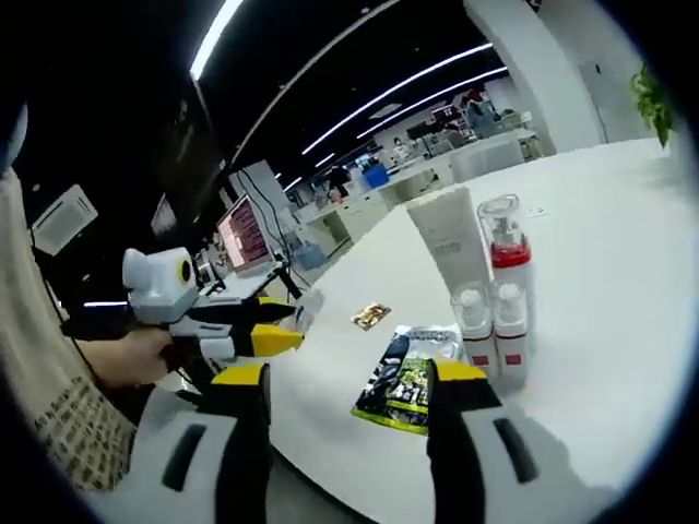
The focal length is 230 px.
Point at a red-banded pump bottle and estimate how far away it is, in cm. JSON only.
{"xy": [505, 249], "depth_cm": 15.6}
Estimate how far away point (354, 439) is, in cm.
20.7
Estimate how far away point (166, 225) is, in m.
1.241
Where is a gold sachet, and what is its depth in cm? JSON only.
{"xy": [371, 317], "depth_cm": 42.9}
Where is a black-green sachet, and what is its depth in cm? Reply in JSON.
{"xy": [410, 377], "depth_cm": 25.1}
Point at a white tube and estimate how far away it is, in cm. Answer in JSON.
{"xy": [448, 235], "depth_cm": 18.8}
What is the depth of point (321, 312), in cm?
56.1
